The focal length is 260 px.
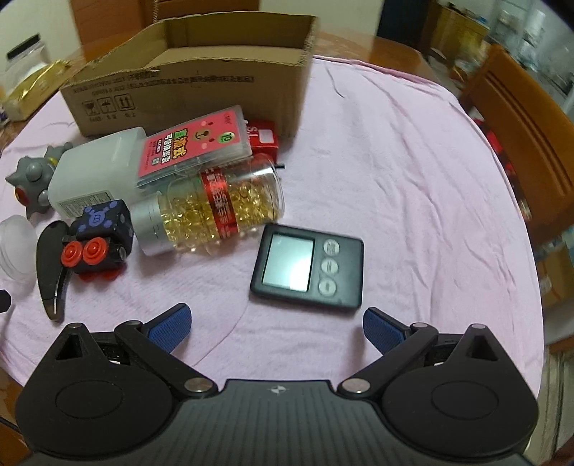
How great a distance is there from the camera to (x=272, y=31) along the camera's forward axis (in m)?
0.309

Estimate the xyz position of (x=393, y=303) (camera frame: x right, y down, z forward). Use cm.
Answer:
(7.6, 3.8, 16.1)

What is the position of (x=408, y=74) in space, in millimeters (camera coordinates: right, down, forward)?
(210, -275, 324)

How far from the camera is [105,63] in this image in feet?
0.714

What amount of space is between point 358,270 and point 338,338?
44 mm

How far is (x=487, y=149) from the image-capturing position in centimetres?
25.3

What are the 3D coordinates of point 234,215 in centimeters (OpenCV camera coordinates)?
(-2.5, -1.7, 15.2)

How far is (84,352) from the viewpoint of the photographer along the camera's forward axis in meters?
0.063

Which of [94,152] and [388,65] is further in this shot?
[388,65]

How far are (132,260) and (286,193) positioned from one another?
124mm

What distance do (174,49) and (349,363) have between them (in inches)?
19.10

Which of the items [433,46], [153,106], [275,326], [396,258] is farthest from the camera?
[433,46]

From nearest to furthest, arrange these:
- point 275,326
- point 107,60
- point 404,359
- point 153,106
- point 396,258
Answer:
point 404,359, point 275,326, point 396,258, point 153,106, point 107,60

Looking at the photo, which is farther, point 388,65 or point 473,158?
point 388,65

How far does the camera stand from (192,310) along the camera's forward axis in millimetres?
155

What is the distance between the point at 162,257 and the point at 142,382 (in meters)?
0.128

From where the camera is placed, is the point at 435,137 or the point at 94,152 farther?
the point at 435,137

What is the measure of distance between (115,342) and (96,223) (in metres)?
0.110

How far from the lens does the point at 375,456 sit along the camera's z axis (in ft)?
0.112

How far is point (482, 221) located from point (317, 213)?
163 millimetres

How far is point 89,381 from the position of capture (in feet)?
0.157

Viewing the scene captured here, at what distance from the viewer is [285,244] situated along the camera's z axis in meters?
0.172

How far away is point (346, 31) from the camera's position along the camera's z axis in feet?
1.485
